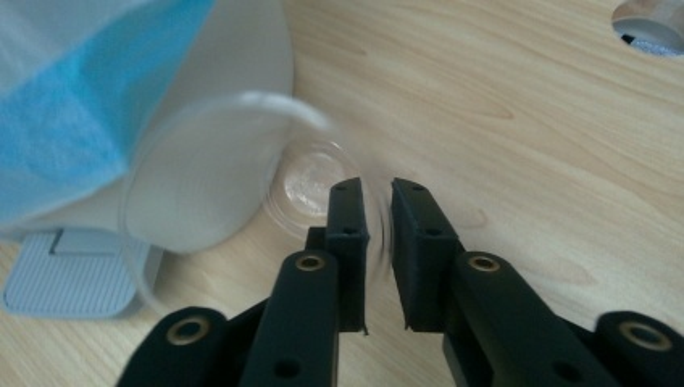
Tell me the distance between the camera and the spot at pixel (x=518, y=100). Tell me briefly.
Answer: Depth: 7.7 in.
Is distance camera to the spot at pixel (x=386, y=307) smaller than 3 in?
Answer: No.
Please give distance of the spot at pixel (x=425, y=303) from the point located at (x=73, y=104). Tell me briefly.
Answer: Around 3.4 in, point to point.
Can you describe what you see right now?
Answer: My two black gripper fingers are over a light wood-grain surface beside a clear plastic cup, with a white rounded object, some blue and white material and a grey ridged item to the left.
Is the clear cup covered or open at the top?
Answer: The clear cup is open at the top.
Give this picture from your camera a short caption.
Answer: Black gripper at a clear cup
